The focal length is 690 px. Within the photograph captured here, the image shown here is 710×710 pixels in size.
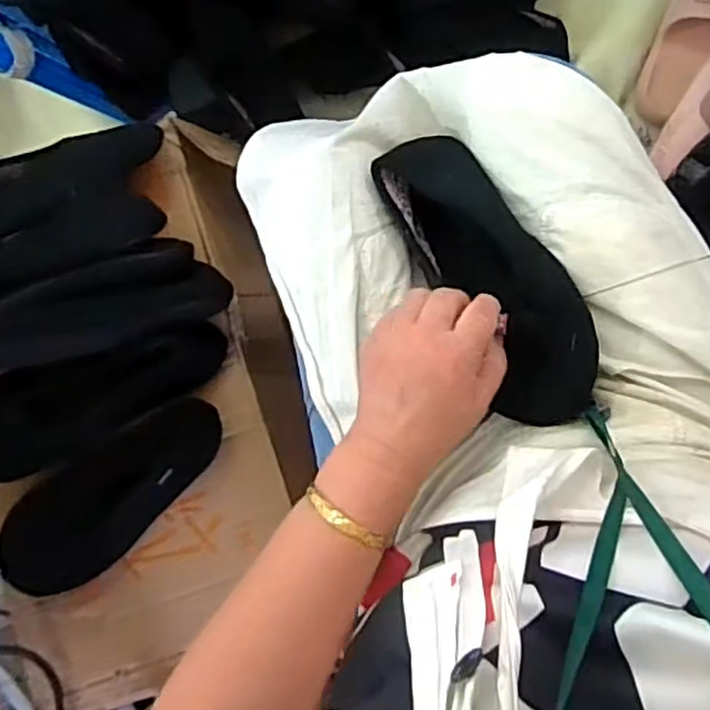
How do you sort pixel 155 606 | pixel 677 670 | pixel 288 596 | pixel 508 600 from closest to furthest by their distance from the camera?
1. pixel 677 670
2. pixel 508 600
3. pixel 288 596
4. pixel 155 606

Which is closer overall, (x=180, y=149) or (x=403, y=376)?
(x=403, y=376)

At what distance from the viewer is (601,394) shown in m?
0.49

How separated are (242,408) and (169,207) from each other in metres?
0.22

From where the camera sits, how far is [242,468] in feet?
2.49

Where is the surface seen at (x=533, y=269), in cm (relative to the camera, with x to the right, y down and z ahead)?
(13.0, -6.2, 48.7)

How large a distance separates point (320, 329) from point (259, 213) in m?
0.11

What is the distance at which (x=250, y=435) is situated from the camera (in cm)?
75.7

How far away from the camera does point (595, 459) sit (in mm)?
404

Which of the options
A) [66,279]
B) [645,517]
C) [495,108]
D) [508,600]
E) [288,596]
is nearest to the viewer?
[508,600]

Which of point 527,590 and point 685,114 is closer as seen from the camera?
point 527,590

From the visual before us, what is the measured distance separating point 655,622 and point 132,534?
0.60m

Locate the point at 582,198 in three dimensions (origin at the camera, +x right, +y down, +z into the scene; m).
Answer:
(0.171, -0.117, 0.489)

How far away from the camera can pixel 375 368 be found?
463 mm

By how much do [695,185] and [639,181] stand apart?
208 millimetres

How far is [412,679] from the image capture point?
11.67 inches

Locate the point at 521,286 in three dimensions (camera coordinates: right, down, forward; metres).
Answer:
(0.118, -0.048, 0.474)

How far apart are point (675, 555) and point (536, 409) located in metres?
0.17

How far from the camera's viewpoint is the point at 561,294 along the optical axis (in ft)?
1.58

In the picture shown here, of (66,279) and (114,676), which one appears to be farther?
(114,676)

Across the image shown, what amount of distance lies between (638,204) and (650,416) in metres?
0.16

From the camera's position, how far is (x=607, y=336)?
1.604 feet

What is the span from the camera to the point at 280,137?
572 millimetres
